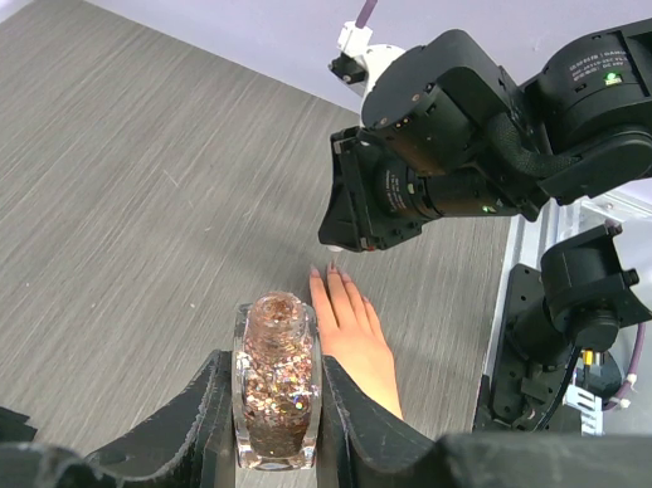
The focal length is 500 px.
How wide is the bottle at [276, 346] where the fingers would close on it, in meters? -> Approximately 0.020 meters.
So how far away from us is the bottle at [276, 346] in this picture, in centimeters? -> Depth: 11.1 centimeters.
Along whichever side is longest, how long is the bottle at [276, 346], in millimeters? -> 43 millimeters or so.
